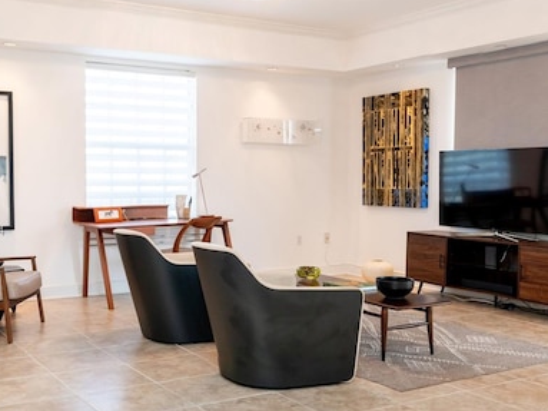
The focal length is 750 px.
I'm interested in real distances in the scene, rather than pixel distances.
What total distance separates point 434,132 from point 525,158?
155 cm

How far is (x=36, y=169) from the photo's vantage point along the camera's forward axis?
287 inches

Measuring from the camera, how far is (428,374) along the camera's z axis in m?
4.53

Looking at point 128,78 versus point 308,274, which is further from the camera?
point 128,78

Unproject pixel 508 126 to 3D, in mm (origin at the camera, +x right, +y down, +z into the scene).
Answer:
(2163, -723, 6969)

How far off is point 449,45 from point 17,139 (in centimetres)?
416

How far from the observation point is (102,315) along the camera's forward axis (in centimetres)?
642

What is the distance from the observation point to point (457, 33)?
276 inches

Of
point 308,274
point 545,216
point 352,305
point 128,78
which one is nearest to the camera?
point 352,305

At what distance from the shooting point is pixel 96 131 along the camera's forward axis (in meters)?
7.65

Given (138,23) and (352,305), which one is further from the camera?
(138,23)

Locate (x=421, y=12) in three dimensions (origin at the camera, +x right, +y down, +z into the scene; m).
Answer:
(1.40, -1.83, 7.23)

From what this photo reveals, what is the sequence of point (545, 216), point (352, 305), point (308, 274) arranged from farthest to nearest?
point (545, 216) → point (308, 274) → point (352, 305)

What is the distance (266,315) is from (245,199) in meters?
4.59

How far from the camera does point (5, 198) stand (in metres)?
7.10

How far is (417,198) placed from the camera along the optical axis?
8.11 meters

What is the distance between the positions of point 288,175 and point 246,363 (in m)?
4.86

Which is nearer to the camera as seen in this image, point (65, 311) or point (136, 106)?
point (65, 311)

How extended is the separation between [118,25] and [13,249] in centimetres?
234

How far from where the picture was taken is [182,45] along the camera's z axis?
743 cm

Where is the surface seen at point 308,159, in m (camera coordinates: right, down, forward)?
(0.41, -0.55, 9.05)

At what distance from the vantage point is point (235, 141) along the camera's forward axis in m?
8.48

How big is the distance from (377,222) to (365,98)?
145cm
